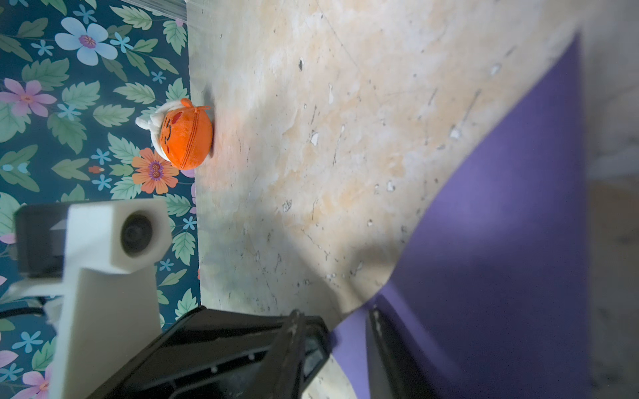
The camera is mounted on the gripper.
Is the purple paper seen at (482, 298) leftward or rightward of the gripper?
Right
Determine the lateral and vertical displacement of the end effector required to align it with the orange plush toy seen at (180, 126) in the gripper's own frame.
Left 19.0 centimeters and up 3.4 centimeters
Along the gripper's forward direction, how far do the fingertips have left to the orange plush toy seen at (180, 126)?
22.3 centimeters
